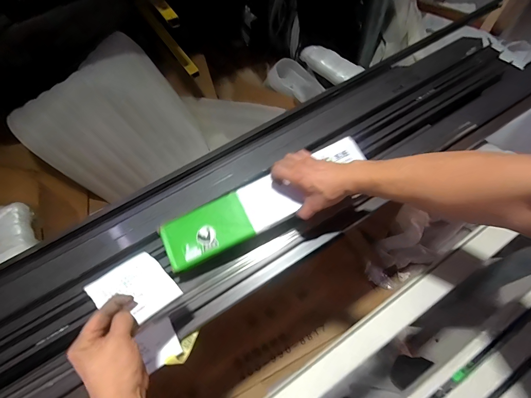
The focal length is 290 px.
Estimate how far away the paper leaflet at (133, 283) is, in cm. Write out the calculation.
Edge pixels: (97, 308), (160, 264)
Actual size ≈ 11.7 cm
Size in pixels = √((160 − 97)² + (308 − 264)²) = 77 px
Depth = focal length × actual size / size in pixels = 290 × 11.7 / 77 = 44.1 cm
